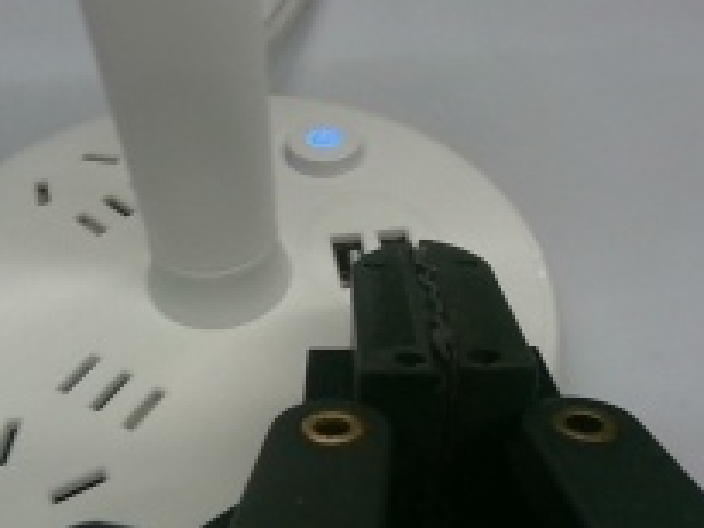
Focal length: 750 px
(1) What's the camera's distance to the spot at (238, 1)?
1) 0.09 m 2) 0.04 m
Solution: 1)
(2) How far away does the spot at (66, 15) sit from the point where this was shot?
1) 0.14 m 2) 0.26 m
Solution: 2)
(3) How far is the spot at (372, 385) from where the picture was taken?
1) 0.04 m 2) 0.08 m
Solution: 2)
